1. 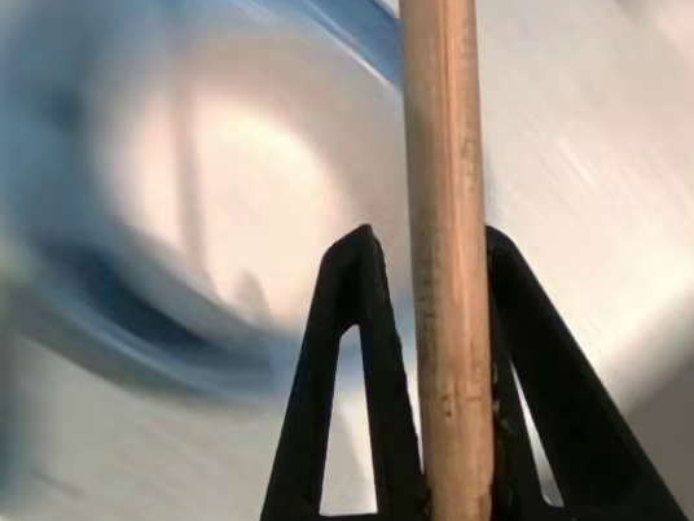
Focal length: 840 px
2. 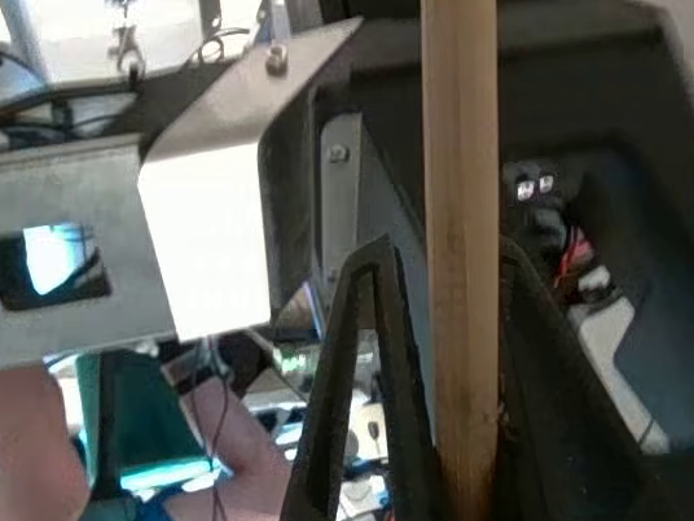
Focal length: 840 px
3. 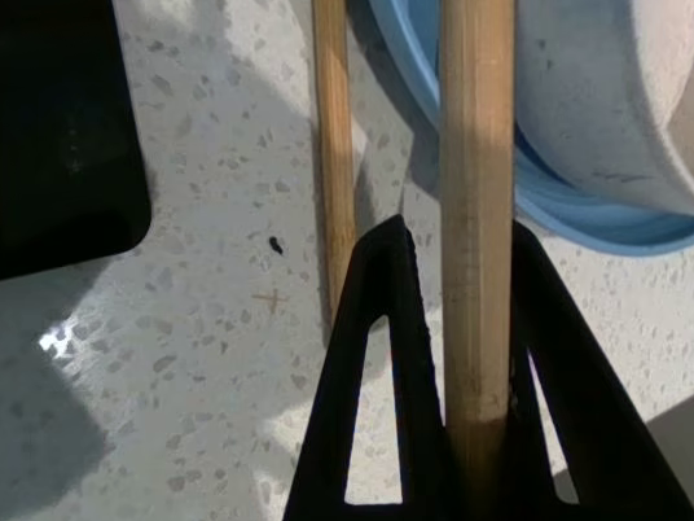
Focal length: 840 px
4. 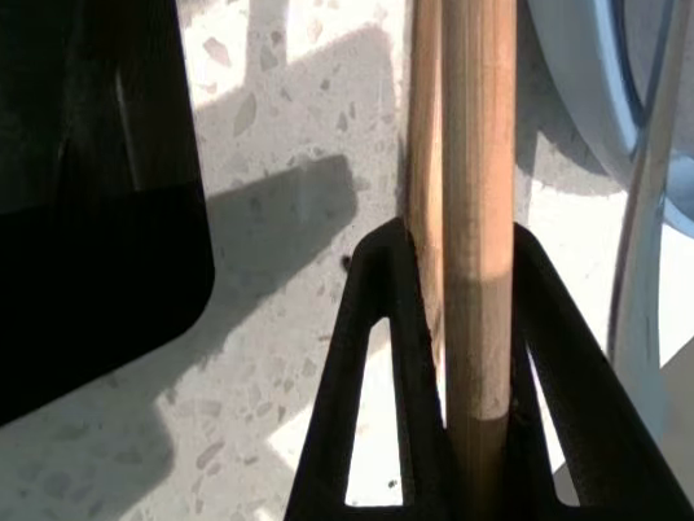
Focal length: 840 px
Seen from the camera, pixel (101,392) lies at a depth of 10.5 centimetres.
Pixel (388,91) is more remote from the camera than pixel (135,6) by 3.5 centimetres.
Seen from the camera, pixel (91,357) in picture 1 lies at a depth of 27.2 centimetres.
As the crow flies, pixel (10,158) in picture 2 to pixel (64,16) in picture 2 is 42.3 centimetres.
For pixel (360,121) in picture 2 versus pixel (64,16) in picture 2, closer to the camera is pixel (360,121) in picture 2.
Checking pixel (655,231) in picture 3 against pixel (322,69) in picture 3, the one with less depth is pixel (322,69) in picture 3.
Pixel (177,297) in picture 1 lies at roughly 28.7 centimetres from the camera.
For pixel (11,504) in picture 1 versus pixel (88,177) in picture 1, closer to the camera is pixel (11,504) in picture 1.
